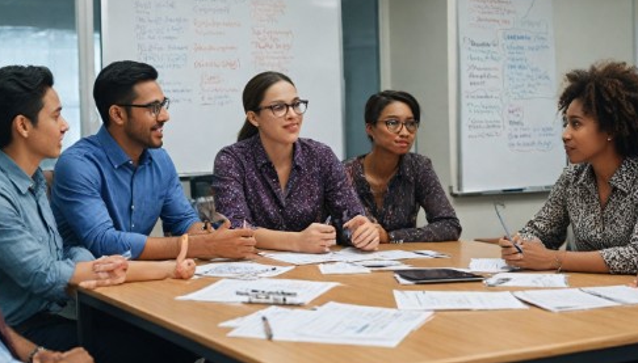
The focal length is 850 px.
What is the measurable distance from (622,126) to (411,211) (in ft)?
3.57

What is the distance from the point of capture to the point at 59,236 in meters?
2.49

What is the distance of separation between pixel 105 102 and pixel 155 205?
385 mm

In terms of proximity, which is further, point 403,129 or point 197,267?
point 403,129

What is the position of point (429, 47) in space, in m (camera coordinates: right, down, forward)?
(0.75, -0.90, 5.71)

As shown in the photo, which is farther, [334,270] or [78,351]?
[334,270]

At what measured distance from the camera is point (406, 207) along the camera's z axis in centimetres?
342

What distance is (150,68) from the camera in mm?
2908

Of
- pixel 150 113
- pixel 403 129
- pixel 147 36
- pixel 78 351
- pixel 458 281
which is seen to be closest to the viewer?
pixel 78 351

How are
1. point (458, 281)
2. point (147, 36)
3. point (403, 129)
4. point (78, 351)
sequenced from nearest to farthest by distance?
1. point (78, 351)
2. point (458, 281)
3. point (403, 129)
4. point (147, 36)

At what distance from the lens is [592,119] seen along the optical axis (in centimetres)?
255

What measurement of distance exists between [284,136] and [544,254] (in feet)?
3.70

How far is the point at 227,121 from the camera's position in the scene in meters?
5.51

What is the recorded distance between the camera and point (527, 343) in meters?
1.55

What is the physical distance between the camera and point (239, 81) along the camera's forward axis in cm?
556

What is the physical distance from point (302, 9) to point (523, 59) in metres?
1.54

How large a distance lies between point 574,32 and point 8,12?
3.79 m

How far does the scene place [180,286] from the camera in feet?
7.36

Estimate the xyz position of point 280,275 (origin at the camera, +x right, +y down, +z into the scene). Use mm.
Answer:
(-107, 261, 2369)

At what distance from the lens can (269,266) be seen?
2.52 metres

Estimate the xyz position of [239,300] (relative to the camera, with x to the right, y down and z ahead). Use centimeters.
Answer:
(-18, 28, 199)

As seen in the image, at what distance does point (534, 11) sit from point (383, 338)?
15.3 feet

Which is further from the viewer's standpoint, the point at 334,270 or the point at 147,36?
the point at 147,36
